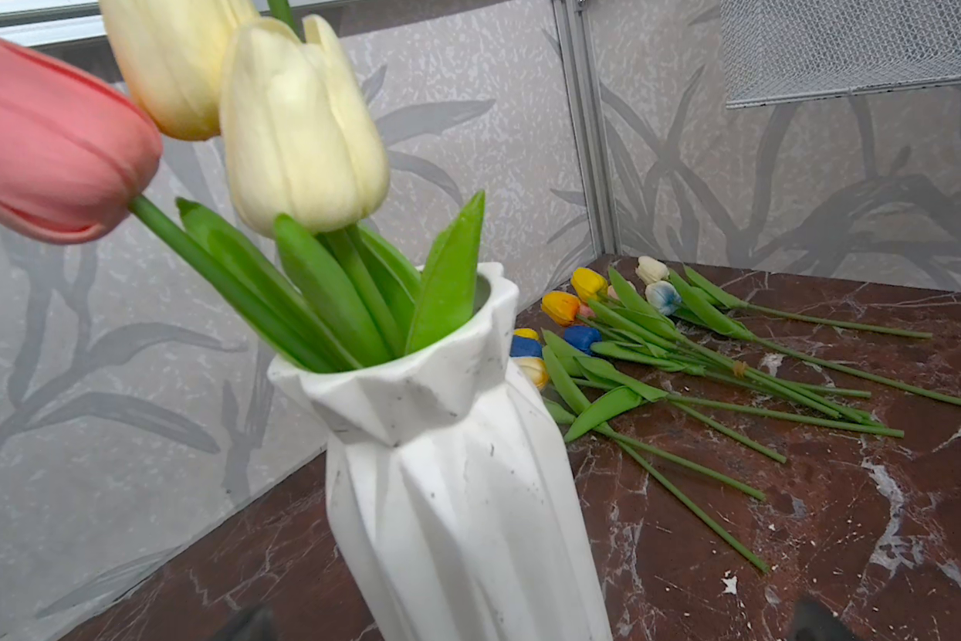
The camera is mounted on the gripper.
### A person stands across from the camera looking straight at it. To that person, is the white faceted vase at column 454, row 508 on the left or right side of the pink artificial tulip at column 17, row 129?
left

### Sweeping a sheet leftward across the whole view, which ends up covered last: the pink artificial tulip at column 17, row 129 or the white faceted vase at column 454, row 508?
the pink artificial tulip

